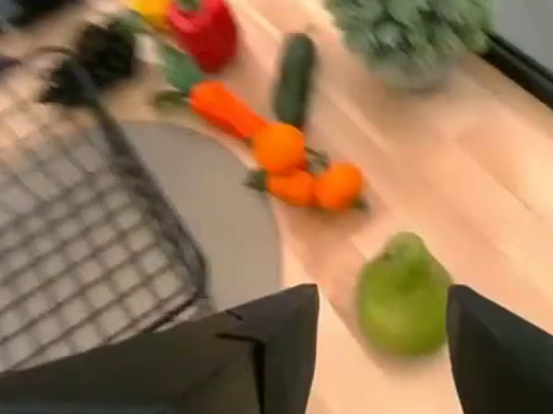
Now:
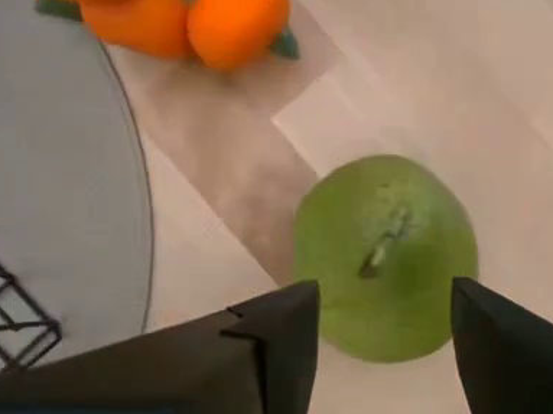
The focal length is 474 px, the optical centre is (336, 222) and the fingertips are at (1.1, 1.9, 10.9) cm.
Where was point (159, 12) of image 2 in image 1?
[304, 181]
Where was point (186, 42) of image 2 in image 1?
[313, 198]
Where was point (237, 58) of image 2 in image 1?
[338, 205]
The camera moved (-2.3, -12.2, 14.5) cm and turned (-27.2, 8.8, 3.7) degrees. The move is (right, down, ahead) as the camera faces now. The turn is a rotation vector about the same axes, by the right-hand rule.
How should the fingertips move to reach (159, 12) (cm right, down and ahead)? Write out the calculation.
Same point in image 1: (304, 181)
Lens distortion: small
Corrected for the turn = (304, 181) rotated by (27.2, -8.8, -3.7) degrees = (204, -75)
Shift in y = -75 - 12 = -87 px
Pixels from centre = -75 - 222 = -297 px
Depth = (focal length * move down - pixels from centre * move ahead) / shift = (474 * (-12.2) - (-297) * 14.5) / (-87) = (-5782.8 - (-4306.5)) / (-87) = -1476.3 / (-87) = 17.0 cm
Right of the camera = (x - centre x) * depth / focal length = (159 - 336) * 17.0 / 474 = -6.3 cm
Down from the camera = (y - centre y) * depth / focal length = (12 - 222) * 17.0 / 474 = -7.5 cm
Offset = (right, down, depth) - fingertips = (-6.3, -7.5, 17.0) - (1.1, 1.9, 10.9) = (-7.4, -9.4, 6.1) cm
If I closed now, would that point be between the fingertips? no
